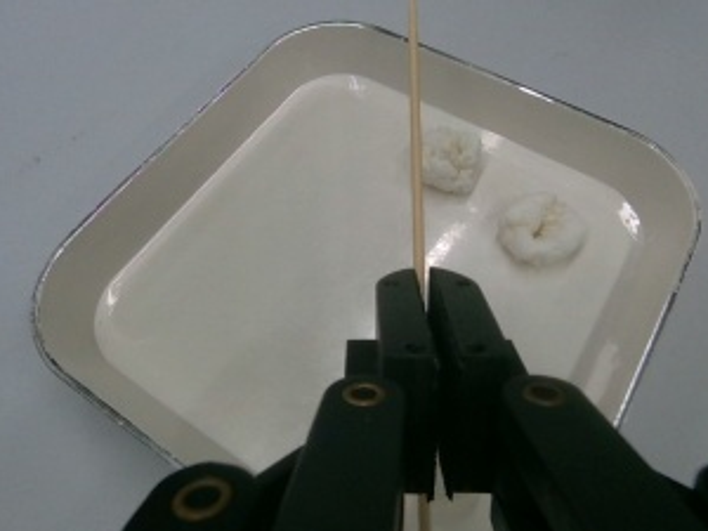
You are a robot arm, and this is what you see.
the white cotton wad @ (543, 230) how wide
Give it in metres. about 0.022 metres
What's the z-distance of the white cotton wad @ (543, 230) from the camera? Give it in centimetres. about 15.3 centimetres
